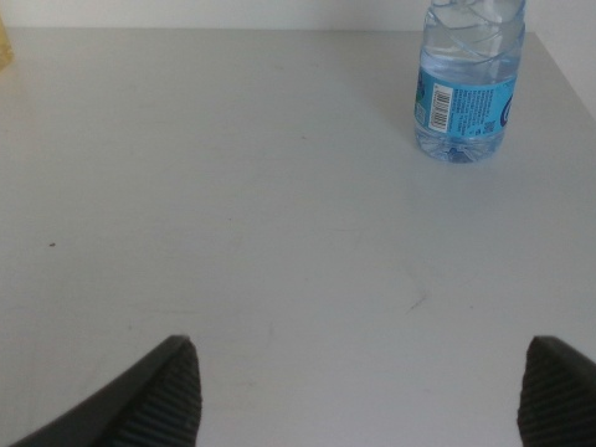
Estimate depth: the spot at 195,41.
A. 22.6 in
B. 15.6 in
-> A
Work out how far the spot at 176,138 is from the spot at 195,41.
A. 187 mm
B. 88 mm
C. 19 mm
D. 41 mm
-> A
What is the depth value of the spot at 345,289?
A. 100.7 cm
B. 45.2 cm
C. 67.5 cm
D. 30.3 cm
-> D
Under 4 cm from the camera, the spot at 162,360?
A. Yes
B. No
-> B
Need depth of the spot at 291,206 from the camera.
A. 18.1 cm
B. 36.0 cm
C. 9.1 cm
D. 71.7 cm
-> B
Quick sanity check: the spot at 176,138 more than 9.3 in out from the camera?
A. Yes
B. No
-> A
